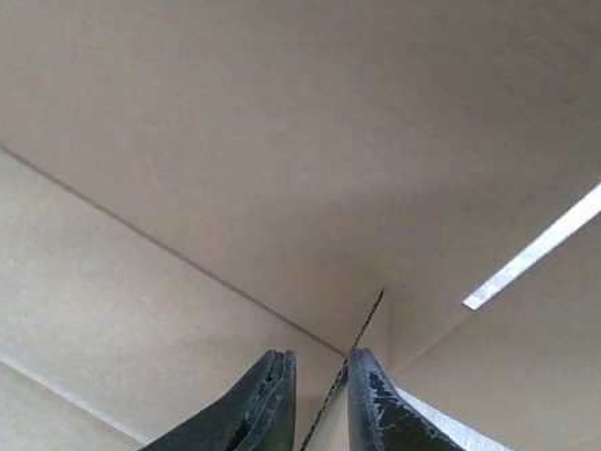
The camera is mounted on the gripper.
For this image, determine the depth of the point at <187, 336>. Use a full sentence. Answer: The camera is separated from the point at <187, 336> by 193mm.
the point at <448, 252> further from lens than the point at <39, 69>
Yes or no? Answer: No
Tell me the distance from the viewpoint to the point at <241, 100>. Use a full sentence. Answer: The distance between the lens and the point at <241, 100> is 143mm.
